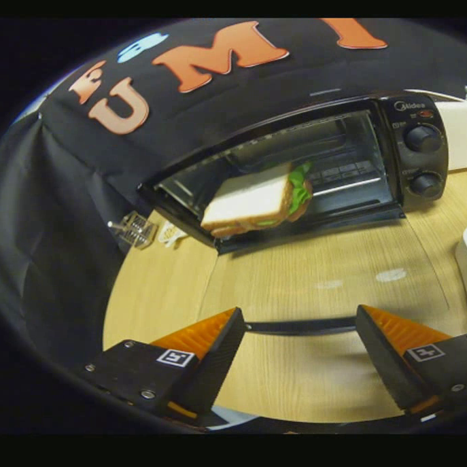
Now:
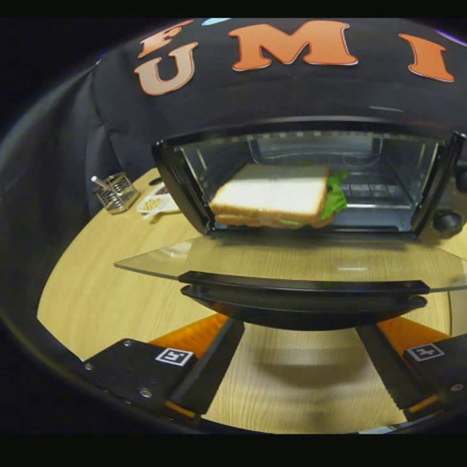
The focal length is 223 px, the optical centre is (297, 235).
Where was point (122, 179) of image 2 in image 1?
[136, 217]
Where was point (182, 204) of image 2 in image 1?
[186, 229]
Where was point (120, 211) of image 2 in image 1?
[146, 245]
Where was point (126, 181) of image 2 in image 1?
[140, 218]
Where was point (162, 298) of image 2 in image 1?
[198, 310]
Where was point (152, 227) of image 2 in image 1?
[176, 252]
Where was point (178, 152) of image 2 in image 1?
[159, 189]
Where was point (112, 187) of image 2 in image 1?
[131, 227]
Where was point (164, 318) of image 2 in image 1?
hidden
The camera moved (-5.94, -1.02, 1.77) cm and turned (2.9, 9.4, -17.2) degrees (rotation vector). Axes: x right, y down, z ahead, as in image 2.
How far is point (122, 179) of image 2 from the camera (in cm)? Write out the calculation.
Same point in image 1: (136, 217)
Lens distortion: too large to triangulate
Depth by eye ≈ 51.1 cm
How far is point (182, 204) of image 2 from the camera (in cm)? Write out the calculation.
Same point in image 1: (186, 229)
Lens distortion: too large to triangulate
Depth by eye ≈ 24.4 cm
